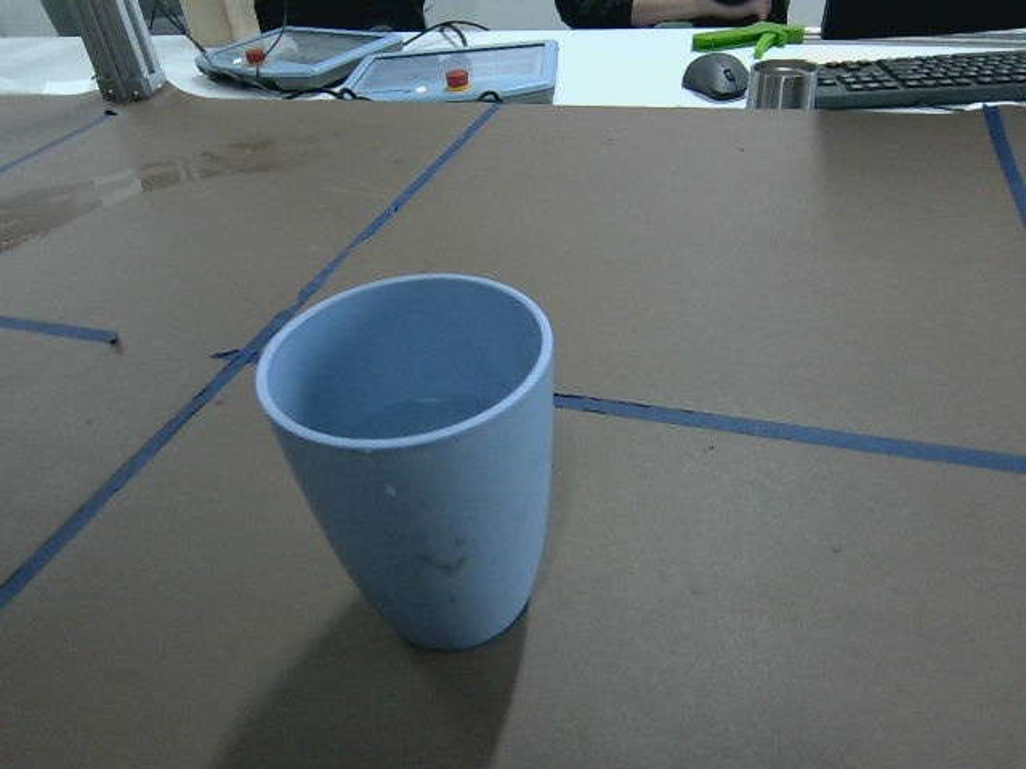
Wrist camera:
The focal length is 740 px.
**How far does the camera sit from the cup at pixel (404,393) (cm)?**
approximately 24.7 centimeters

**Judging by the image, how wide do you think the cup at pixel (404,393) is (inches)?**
approximately 2.8 inches

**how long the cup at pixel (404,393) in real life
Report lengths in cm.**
approximately 11.4 centimeters

